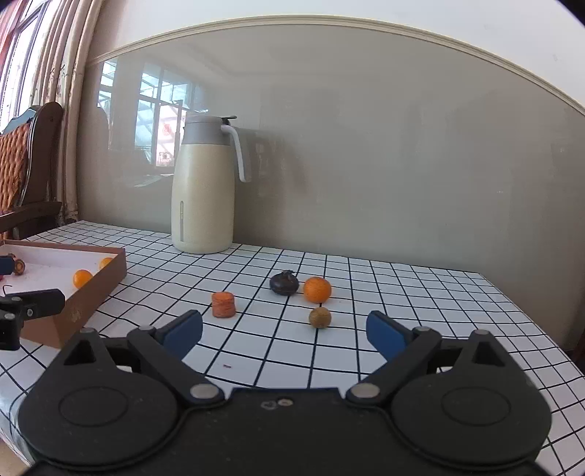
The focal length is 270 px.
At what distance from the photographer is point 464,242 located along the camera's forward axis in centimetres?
55.8

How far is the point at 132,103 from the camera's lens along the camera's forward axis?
61.8cm

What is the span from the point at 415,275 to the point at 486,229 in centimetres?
25.3

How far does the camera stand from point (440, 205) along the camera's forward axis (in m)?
0.550

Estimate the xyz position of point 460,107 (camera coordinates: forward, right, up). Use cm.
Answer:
(47.7, 40.9, 32.7)

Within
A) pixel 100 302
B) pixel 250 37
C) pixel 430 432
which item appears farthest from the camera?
pixel 250 37

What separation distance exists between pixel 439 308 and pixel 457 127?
1.373 feet

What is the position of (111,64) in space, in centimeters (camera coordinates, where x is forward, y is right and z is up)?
(59.3, -56.0, 58.9)

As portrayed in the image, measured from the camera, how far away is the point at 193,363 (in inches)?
9.41

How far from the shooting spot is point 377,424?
1.79 inches

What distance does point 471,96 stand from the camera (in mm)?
461

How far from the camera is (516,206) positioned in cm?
50.3

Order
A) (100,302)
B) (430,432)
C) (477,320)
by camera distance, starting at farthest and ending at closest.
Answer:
(477,320) → (100,302) → (430,432)

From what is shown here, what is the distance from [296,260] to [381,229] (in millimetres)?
211

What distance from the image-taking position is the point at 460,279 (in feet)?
1.636

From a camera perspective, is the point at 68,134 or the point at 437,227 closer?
the point at 437,227

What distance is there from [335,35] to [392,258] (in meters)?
0.549

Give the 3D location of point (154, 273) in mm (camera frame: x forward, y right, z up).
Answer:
(425, -222, -42)

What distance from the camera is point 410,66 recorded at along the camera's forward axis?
0.476m

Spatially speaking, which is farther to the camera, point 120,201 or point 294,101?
point 120,201

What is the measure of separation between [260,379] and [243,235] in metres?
0.457

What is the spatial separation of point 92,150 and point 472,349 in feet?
3.220

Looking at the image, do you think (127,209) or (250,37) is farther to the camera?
(127,209)
